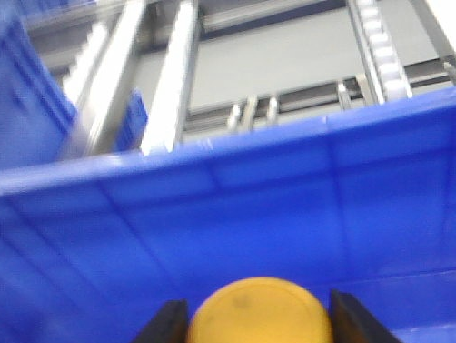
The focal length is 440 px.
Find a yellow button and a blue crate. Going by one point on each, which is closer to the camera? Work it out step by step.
Yellow button: pixel (259, 341), depth ≈ 9.7 cm
Blue crate: pixel (17, 114), depth ≈ 48.2 cm
Comparison: 9.7 < 48.2
Closer: yellow button
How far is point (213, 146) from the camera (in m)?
0.246
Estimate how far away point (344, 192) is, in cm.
26.5
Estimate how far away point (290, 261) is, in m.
0.318
